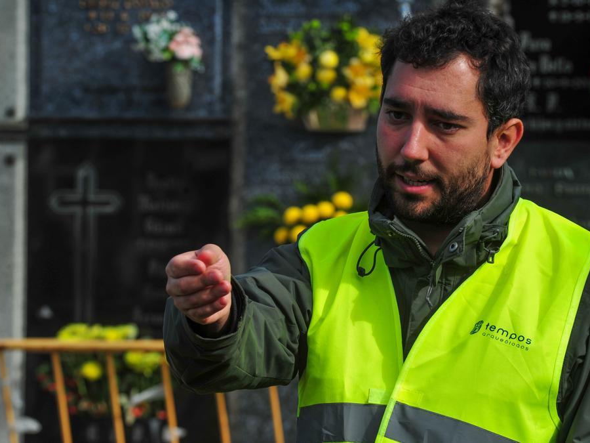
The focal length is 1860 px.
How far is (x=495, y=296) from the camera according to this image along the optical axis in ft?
11.3

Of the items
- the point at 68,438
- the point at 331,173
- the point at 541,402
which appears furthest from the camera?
the point at 331,173

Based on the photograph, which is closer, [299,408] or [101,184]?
[299,408]

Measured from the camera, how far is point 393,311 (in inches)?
139

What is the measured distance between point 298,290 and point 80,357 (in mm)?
8058

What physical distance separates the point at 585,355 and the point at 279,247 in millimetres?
942

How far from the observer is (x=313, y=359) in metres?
3.54

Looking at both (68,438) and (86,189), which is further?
(86,189)

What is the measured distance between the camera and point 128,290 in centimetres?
1243

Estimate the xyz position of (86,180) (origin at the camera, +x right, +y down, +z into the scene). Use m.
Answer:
(-1.40, -0.27, 12.50)

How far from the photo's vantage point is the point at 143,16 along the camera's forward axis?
40.8 ft

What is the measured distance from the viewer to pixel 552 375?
3.16 metres

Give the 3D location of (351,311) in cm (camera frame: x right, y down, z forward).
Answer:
(11, 17, 355)

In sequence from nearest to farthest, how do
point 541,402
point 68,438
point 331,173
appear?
point 541,402, point 68,438, point 331,173

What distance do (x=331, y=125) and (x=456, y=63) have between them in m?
8.36

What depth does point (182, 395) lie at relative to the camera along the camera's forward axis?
1211 centimetres

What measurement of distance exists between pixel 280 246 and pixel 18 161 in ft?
29.1

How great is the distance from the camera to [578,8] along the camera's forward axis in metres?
11.8

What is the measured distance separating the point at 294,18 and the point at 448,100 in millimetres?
8930

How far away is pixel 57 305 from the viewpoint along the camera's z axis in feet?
41.0

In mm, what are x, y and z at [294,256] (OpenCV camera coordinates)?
(-1, 73, 3844)

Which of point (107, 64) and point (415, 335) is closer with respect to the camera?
point (415, 335)

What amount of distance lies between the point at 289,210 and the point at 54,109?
2.02 meters
